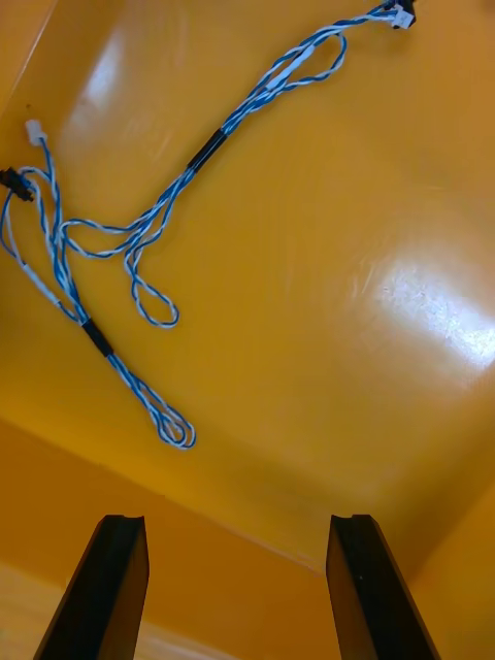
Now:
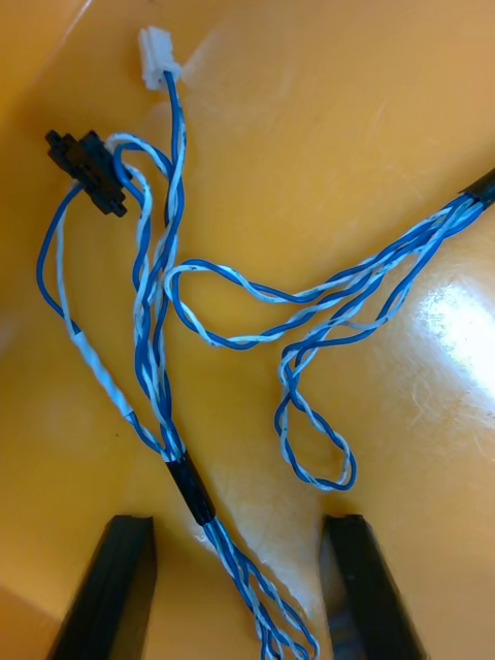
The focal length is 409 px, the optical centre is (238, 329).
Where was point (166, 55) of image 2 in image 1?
[39, 130]
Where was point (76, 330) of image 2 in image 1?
[24, 263]
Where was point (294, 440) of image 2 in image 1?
[143, 302]
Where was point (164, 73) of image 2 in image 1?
[40, 138]
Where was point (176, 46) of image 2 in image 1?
[44, 124]
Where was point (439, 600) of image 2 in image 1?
[250, 385]
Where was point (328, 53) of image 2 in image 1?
[111, 116]
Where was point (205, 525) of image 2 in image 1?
[109, 356]
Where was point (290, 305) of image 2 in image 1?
[124, 233]
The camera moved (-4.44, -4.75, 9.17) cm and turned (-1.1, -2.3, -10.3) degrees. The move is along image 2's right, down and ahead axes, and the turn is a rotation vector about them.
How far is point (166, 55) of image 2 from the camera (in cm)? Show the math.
In image 1: (39, 130)
Lens distortion: small
With the camera's turn undone = (39, 130) rotated by (1.1, 2.3, 10.3) degrees = (96, 93)
Disparity in x = 96 − 166 = -70 px
Pixels from centre = 96 − 238 = -142 px
Depth = (focal length × move right − pixels from centre × move ahead) ÷ disparity = (409 × (-4.44) − (-142) × 9.17) ÷ (-70) = (-1815.96 − (-1302.14)) ÷ (-70) = -513.82 ÷ (-70) = 7.3 cm
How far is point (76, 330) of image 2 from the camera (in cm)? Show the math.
In image 1: (24, 263)
Lens distortion: small
With the camera's turn undone = (24, 263) rotated by (1.1, 2.3, 10.3) degrees = (59, 221)
Disparity in y = 221 − 330 = -109 px
Pixels from centre = 221 − 329 = -108 px
Depth = (focal length × move down − pixels from centre × move ahead) ÷ disparity = (409 × (-4.75) − (-108) × 9.17) ÷ (-109) = (-1942.75 − (-990.36)) ÷ (-109) = -952.39 ÷ (-109) = 8.7 cm
